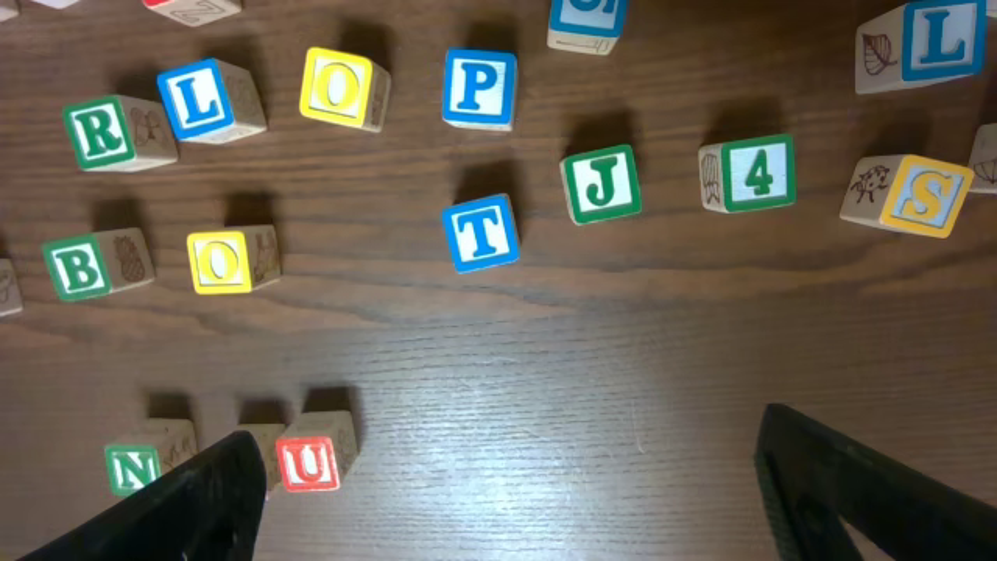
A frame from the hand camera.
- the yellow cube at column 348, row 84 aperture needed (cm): 3.7
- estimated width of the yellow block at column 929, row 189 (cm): 2.9
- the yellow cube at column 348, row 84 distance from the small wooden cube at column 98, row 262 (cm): 15.3
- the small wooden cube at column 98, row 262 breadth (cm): 3.0
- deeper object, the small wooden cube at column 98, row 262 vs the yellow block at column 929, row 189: small wooden cube
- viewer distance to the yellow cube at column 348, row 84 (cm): 22.0
